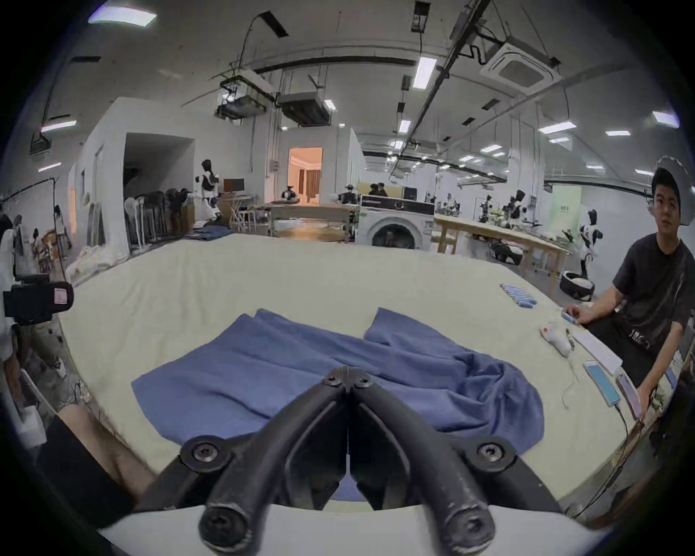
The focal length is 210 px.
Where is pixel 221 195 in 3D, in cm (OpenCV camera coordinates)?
(-330.7, -218.1, 448.9)

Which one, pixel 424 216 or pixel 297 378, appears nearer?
pixel 297 378

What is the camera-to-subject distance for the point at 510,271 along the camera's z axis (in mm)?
923

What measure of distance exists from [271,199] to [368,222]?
5533 mm

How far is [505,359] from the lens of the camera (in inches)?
12.50

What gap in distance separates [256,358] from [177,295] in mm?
359

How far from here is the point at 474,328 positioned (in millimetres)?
421

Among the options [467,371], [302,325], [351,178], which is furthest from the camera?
[351,178]

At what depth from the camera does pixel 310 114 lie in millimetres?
4421

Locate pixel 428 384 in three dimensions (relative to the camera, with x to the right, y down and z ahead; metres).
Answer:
(0.120, 0.157, 0.263)

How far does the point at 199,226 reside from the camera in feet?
10.134

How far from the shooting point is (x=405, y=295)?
1.862ft

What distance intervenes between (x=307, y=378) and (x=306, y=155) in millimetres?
7105

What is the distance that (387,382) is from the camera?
267mm

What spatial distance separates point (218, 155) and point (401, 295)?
19.827 feet

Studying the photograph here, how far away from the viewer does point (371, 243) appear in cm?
161.2

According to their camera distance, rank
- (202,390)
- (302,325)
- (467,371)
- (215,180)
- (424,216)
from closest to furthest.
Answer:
1. (202,390)
2. (467,371)
3. (302,325)
4. (424,216)
5. (215,180)

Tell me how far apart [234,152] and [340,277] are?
6.288 meters

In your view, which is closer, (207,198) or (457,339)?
(457,339)

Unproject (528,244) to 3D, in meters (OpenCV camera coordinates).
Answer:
(1.640, -0.309, 1.377)

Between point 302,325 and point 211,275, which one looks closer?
point 302,325

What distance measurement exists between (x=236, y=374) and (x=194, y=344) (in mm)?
130

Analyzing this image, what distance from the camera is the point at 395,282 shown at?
0.649 m
